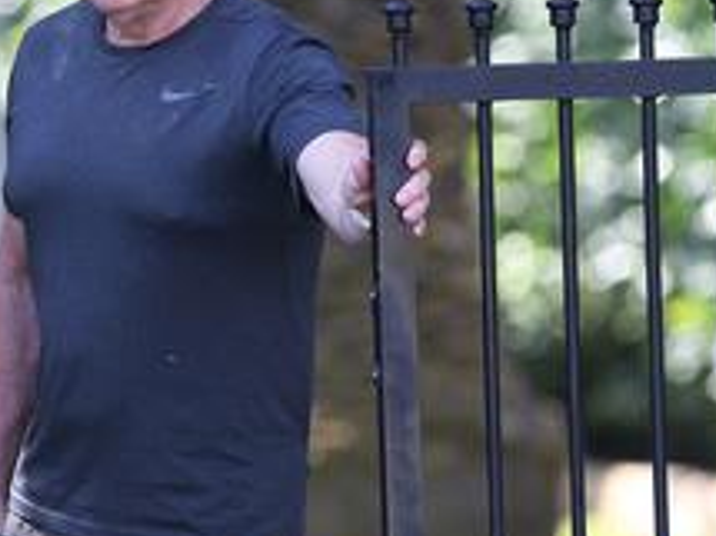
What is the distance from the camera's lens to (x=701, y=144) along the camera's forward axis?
27.6 meters

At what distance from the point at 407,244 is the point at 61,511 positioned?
2.33 feet

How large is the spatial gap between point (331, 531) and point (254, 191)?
14400 mm

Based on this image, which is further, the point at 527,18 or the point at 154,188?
the point at 527,18

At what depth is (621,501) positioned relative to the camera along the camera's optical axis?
2976 centimetres

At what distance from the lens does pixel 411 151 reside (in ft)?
30.9

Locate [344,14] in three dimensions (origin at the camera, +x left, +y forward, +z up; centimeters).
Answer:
(4, 2339, 72)

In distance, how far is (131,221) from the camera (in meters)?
9.76

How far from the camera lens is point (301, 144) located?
9.46 meters

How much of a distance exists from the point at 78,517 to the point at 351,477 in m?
13.9

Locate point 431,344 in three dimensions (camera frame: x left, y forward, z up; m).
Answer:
(-0.22, 24.34, -0.23)

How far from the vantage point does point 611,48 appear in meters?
29.4

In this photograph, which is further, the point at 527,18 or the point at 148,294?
the point at 527,18

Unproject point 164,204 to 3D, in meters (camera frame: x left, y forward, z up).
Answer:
(0.23, 9.70, 0.07)

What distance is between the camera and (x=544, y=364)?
105 ft

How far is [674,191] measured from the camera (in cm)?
2857

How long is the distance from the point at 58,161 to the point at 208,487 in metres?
0.43

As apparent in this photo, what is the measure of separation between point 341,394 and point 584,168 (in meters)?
5.83

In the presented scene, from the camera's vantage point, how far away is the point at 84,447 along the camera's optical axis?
32.7 ft

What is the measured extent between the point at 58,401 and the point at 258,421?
0.92ft
